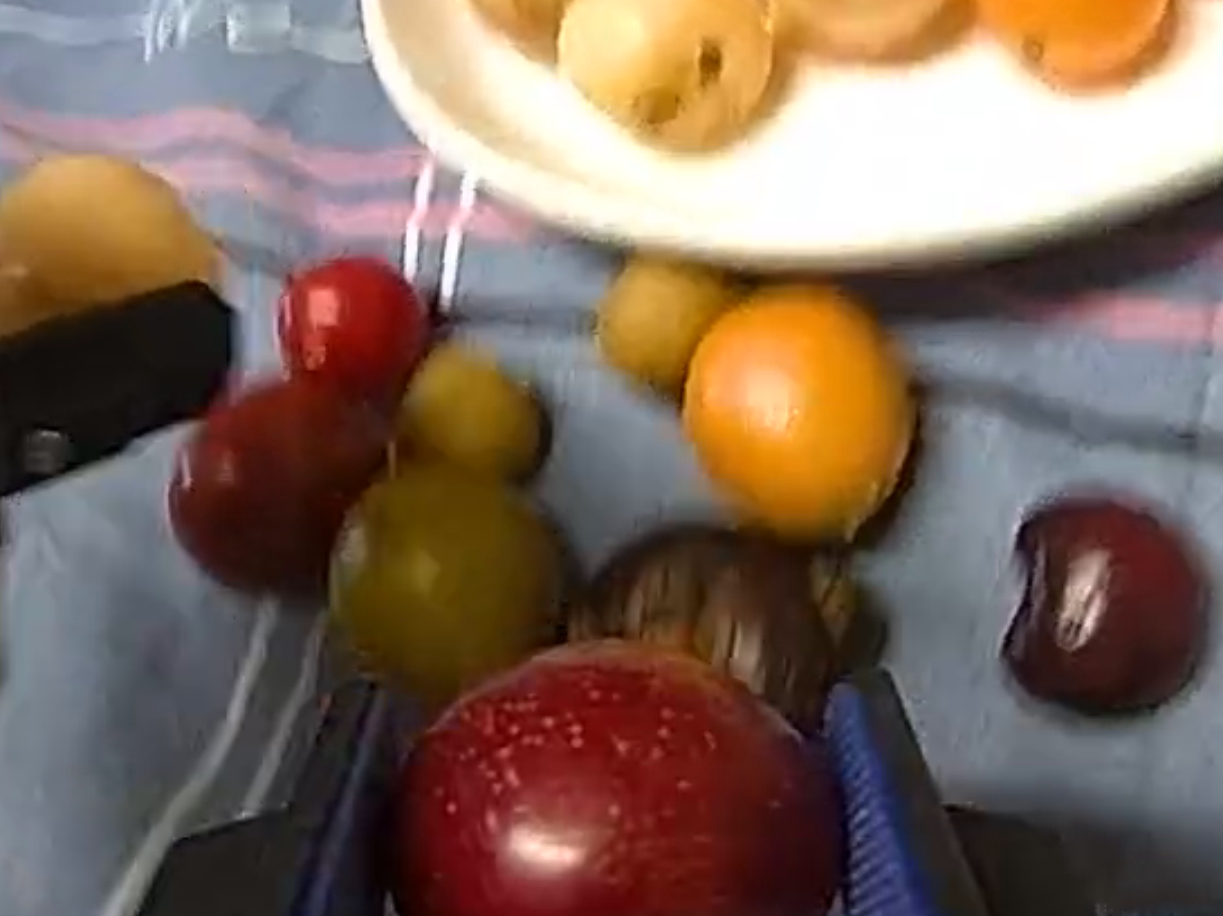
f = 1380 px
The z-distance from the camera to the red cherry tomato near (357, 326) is 262 mm.
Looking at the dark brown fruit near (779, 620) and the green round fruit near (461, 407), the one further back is the green round fruit.
